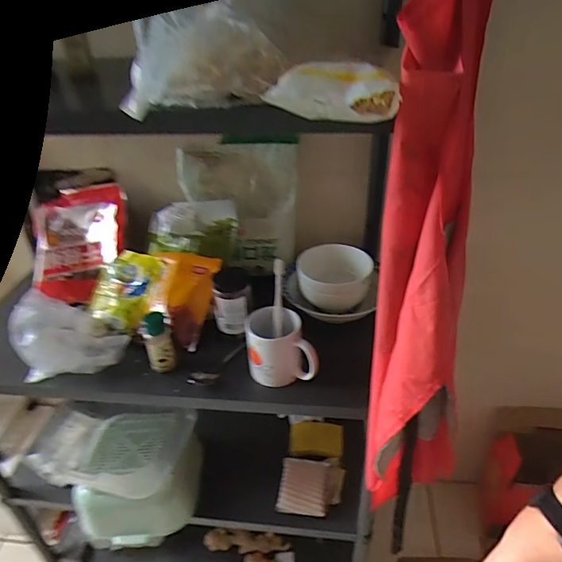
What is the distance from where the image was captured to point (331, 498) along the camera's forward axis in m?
0.896

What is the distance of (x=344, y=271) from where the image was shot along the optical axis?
2.836ft

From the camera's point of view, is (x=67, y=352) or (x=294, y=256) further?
(x=294, y=256)

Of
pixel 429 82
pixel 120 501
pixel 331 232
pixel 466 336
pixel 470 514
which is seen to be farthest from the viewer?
pixel 470 514

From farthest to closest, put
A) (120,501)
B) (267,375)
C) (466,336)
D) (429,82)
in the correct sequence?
(466,336)
(120,501)
(267,375)
(429,82)

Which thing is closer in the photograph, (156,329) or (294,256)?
(156,329)

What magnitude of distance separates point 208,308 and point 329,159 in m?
0.348

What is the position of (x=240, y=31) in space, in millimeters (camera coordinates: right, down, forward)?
(-39, -243, 436)

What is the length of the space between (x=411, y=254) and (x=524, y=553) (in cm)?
29.3

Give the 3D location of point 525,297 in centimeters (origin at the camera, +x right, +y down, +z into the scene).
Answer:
(60.6, 4.0, 111.0)

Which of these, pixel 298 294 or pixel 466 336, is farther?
pixel 466 336

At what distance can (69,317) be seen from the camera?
0.784 m

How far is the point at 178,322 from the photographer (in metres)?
0.775

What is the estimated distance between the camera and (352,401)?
0.680 meters

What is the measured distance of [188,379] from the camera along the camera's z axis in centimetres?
69.8

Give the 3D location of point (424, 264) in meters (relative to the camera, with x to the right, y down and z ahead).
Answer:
(0.143, -0.016, 0.448)

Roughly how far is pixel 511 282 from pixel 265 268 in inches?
23.22

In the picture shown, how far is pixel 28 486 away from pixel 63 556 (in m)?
0.286

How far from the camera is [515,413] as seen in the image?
1.160m

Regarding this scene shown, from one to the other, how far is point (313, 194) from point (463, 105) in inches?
21.24

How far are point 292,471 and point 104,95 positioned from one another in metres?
0.780

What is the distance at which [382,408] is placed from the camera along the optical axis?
1.762ft

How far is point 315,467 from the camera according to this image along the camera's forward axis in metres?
0.945
